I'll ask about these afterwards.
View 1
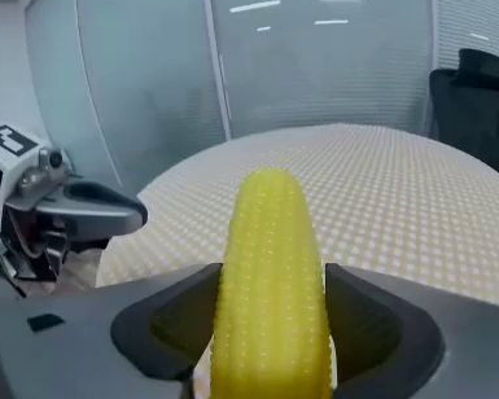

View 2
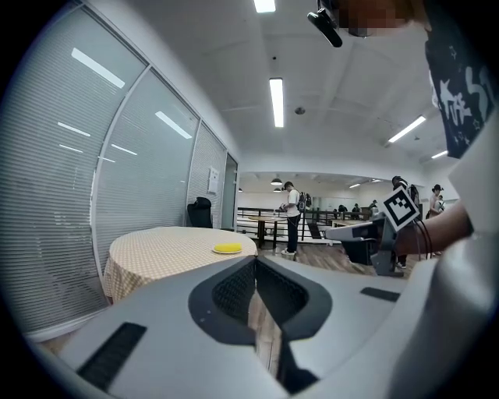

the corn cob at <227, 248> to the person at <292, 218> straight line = 211.6 centimeters
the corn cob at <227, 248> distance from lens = 62.5 centimeters
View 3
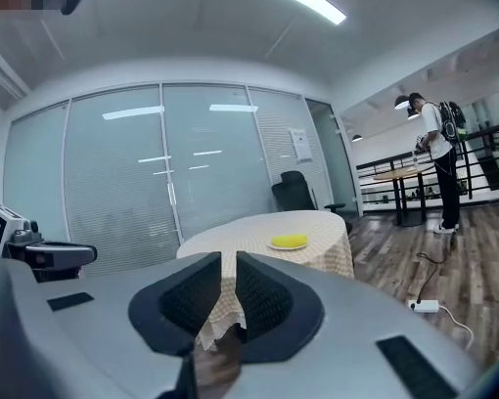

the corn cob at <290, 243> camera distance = 58.2 centimeters
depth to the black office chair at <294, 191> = 168.9 centimeters
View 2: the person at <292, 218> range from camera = 246.0 centimeters
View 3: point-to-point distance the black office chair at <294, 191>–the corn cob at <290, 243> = 118.8 centimeters
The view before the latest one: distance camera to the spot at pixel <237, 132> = 332.2 centimeters
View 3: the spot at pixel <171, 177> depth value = 124.1 centimeters
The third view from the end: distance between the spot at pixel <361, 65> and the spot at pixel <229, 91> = 66.6 centimeters
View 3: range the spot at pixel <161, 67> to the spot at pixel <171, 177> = 140.6 centimeters
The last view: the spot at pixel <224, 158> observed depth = 148.4 centimeters
